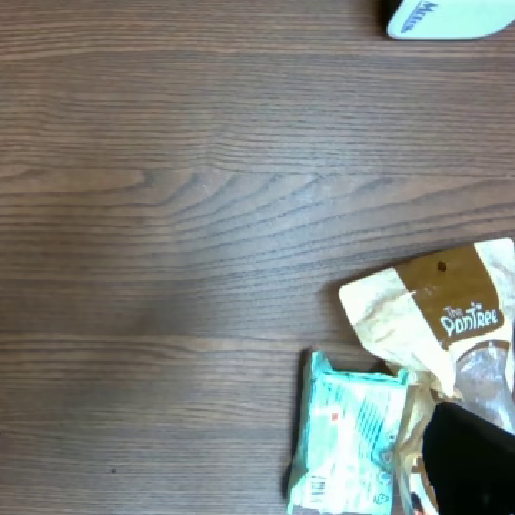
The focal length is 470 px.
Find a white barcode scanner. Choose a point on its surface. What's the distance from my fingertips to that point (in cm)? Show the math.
Where the fingertips would meet: at (195, 423), depth ≈ 9.5 cm
White barcode scanner: at (437, 26), depth ≈ 32.6 cm
Ahead = object depth - fingertip depth = 32.6 - 9.5 = 23.1 cm
Right of the fingertips ≈ 16.9 cm
Down from the fingertips ≈ -19.8 cm
Straight-line distance = √(ahead² + right² + down²) = √(23.1² + 16.9² + (-19.8)²) = 34.8 cm
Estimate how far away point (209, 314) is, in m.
0.349
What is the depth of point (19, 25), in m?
0.339
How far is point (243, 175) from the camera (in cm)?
34.7
